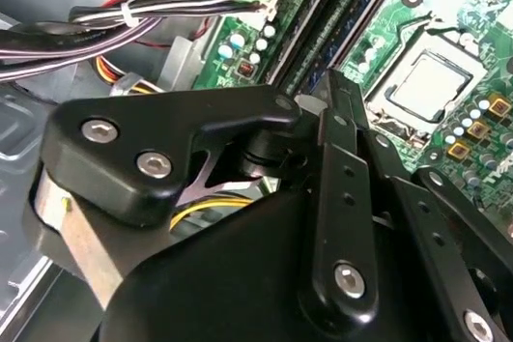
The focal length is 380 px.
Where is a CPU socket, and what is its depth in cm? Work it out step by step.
Position in the image: (435, 73)
Endpoints: (397, 121), (458, 45)
Span in the image = sqrt((458 - 397)^2 + (121 - 45)^2) = 97 px
Physical span: about 5.6 cm
Depth = focal length * physical span / span in the image = 380 * 5.6 / 97 = 21.9 cm
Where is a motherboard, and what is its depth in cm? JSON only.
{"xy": [458, 1], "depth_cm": 20.0}
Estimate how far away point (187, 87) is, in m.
0.241
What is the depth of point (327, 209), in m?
0.078
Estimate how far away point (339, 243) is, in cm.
7.1
